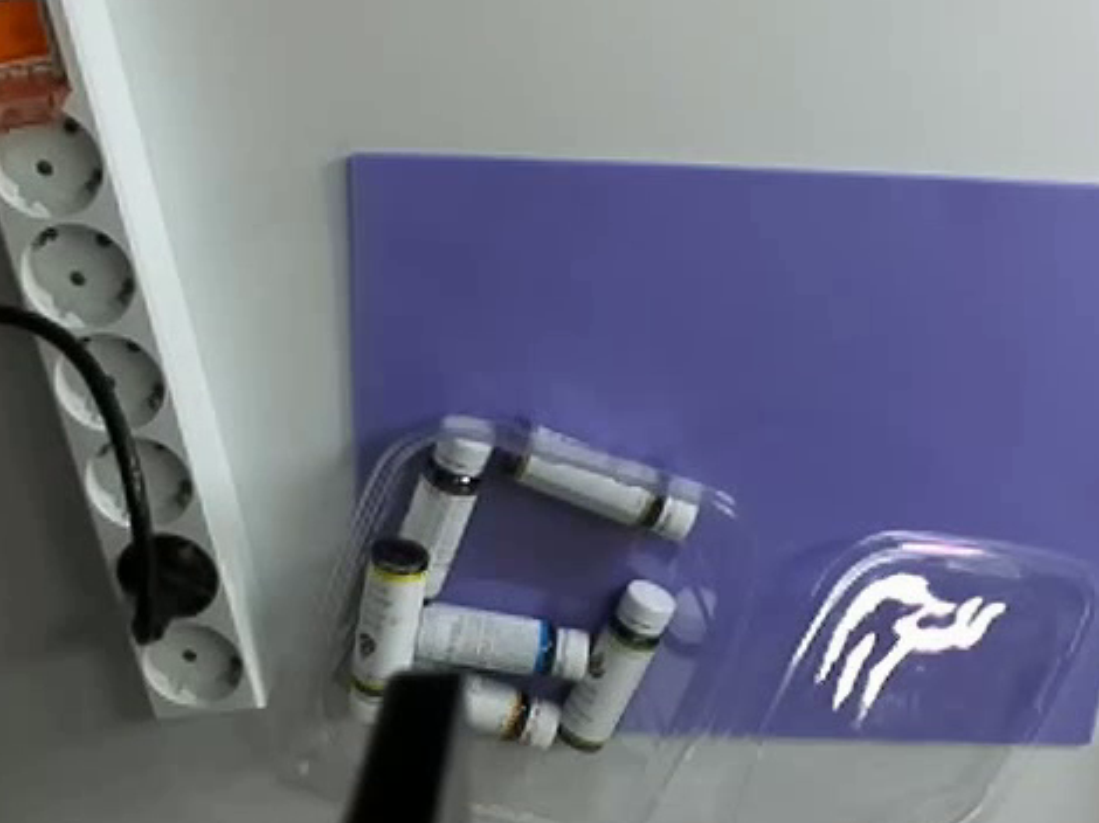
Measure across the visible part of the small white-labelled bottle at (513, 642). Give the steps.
Actual size ≈ 7.3 cm
Endpoints: (416, 632), (591, 651)
Size in the image = √((591 - 416)² + (651 - 632)²) = 176 px
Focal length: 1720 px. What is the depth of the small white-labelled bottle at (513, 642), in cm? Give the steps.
Depth = focal length · actual size / size in the image = 1720 · 7.3 / 176 = 71.3 cm
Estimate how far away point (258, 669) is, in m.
0.704
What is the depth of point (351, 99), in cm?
62.4
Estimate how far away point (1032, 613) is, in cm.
74.1
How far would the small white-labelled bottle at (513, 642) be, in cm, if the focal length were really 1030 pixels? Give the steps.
Depth = focal length · actual size / size in the image = 1030 · 7.3 / 176 = 42.7 cm
